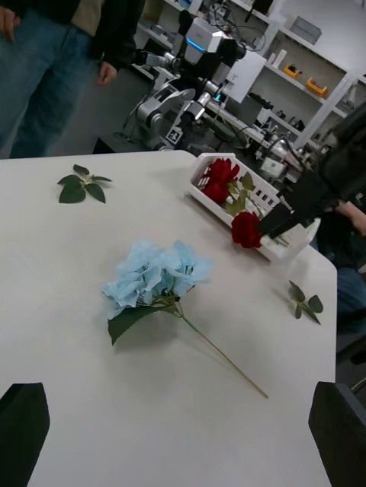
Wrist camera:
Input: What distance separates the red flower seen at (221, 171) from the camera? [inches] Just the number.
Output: 33
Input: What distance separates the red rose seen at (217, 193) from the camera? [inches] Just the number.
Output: 33
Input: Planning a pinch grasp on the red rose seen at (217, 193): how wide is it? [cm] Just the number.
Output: 5
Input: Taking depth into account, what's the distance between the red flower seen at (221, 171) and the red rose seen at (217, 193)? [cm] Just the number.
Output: 7
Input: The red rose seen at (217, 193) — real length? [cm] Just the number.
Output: 7
